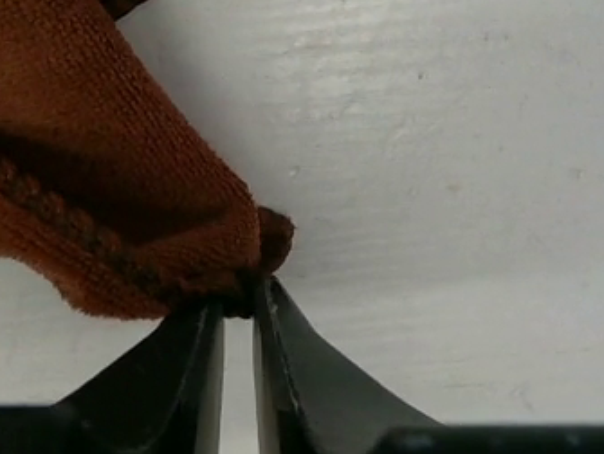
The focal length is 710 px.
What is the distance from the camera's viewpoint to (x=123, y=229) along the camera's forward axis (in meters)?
0.132

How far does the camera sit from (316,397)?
0.278ft

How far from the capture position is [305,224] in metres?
0.153

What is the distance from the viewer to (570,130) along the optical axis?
0.154 m

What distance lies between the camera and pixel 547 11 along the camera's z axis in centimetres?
13.9

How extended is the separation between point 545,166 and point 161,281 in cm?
8.6

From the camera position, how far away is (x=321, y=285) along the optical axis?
6.41 inches

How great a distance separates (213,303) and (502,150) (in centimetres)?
7.0

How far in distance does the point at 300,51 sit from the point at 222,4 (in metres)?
0.017

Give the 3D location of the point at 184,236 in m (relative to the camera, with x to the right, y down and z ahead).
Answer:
(-0.022, 0.002, 0.133)

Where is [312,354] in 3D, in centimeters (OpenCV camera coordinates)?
(0.1, 1.8, 10.0)

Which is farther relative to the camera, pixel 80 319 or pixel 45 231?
pixel 80 319

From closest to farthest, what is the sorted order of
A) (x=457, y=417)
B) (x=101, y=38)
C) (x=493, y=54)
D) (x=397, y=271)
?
(x=101, y=38) → (x=493, y=54) → (x=397, y=271) → (x=457, y=417)

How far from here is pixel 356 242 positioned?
15.8cm

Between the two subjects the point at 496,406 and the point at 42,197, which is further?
the point at 496,406

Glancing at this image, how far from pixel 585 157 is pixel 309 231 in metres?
0.062

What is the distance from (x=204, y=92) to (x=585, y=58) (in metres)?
0.077

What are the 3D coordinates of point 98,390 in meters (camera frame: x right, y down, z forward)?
(-0.025, 0.020, 0.085)

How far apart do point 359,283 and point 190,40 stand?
2.69 inches

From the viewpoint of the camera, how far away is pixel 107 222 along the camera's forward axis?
131 mm

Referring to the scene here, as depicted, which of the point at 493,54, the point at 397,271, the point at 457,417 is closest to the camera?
the point at 493,54

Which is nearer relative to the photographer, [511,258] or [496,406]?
[511,258]

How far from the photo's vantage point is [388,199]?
15.4 centimetres
